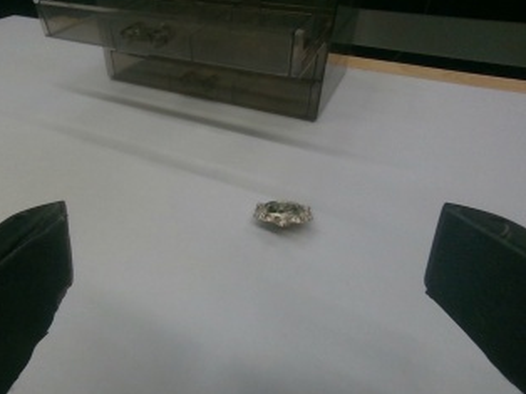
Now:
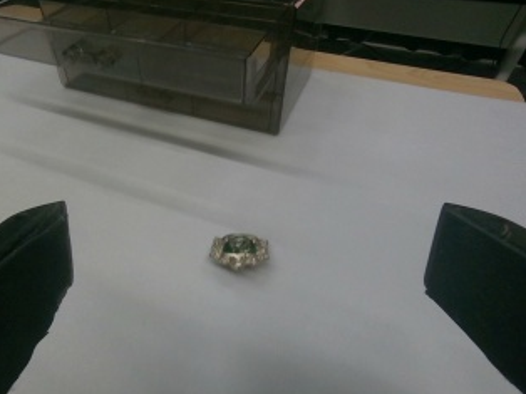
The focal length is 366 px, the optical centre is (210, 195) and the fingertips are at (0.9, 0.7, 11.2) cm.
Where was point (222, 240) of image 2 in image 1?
[265, 205]
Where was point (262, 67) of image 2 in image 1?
[306, 47]
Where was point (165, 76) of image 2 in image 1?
[215, 52]
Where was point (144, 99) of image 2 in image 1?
[187, 88]
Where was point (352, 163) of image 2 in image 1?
[389, 146]
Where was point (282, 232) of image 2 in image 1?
[323, 201]
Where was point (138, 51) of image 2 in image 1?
[191, 29]
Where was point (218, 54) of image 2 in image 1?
[267, 29]
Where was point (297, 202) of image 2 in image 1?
[336, 177]
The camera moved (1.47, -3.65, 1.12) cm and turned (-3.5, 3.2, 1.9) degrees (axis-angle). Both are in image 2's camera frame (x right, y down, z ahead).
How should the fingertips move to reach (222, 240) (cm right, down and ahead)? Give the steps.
Match in image 1: (265, 205)
Lens distortion: small
Corrected for the turn = (265, 205) rotated by (3.5, -3.2, -1.9) degrees = (244, 181)
Shift in y = 181 - 240 = -59 px
Pixels from centre = 181 - 195 = -14 px
Depth = (focal length * move down - pixels from centre * move ahead) / shift = (366 * (-3.65) - (-14) * 1.12) / (-59) = (-1335.9 - (-15.68)) / (-59) = -1320.22 / (-59) = 22.4 cm
Right of the camera = (x - centre x) * depth / focal length = (222 - 210) * 22.4 / 366 = 0.7 cm
Down from the camera = (y - centre y) * depth / focal length = (240 - 195) * 22.4 / 366 = 2.8 cm
Offset = (right, down, depth) - fingertips = (0.7, 2.8, 22.4) - (0.9, 0.7, 11.2) = (-0.2, 2.1, 11.2) cm
Is that point where the fingertips would close? no
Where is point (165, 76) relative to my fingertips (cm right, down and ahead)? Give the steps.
Match in image 1: (215, 52)
Lens distortion: small
Corrected for the turn = (215, 52) rotated by (3.5, -3.2, -1.9) degrees = (189, 26)
Shift in y = 26 - 76 = -50 px
Pixels from centre = 26 - 195 = -169 px
Depth = (focal length * move down - pixels from centre * move ahead) / shift = (366 * (-3.65) - (-169) * 1.12) / (-50) = (-1335.9 - (-189.28)) / (-50) = -1146.62 / (-50) = 22.9 cm
Right of the camera = (x - centre x) * depth / focal length = (165 - 210) * 22.9 / 366 = -2.8 cm
Down from the camera = (y - centre y) * depth / focal length = (76 - 195) * 22.9 / 366 = -7.4 cm
Offset = (right, down, depth) - fingertips = (-2.8, -7.4, 22.9) - (0.9, 0.7, 11.2) = (-3.7, -8.1, 11.7) cm
Is that point where the fingertips would close? no
